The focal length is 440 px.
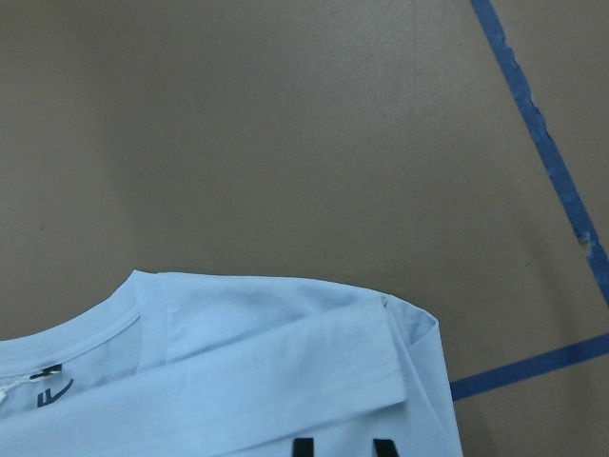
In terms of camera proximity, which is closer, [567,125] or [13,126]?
[567,125]

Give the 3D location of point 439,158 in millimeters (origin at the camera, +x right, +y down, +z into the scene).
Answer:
(78, -40, 257)

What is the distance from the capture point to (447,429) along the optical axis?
23.3cm

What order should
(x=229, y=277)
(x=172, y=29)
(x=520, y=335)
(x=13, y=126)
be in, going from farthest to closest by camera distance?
(x=13, y=126) → (x=172, y=29) → (x=229, y=277) → (x=520, y=335)

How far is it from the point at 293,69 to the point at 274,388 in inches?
7.86

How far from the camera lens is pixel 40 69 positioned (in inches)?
12.75

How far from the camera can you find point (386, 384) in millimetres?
245

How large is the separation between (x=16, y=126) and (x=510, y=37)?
1.120ft

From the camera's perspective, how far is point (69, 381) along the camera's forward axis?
0.297 metres

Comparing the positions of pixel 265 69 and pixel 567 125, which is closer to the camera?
pixel 567 125

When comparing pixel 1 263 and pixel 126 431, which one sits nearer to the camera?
pixel 126 431

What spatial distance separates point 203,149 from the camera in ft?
0.950

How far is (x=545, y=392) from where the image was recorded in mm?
235

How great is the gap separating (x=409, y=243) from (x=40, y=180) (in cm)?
26.1

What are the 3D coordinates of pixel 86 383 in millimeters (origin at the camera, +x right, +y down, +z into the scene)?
(-147, 104, 294)

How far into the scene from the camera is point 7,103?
12.91 inches

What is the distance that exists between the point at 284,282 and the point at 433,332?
0.090 metres

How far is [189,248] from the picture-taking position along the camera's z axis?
0.938ft

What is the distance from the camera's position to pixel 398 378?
243 millimetres

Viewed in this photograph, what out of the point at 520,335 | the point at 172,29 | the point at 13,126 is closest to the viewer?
the point at 520,335

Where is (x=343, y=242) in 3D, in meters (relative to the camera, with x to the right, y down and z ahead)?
(0.023, 0.009, 0.265)

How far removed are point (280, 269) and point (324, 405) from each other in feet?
0.273

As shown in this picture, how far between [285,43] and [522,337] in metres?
0.226
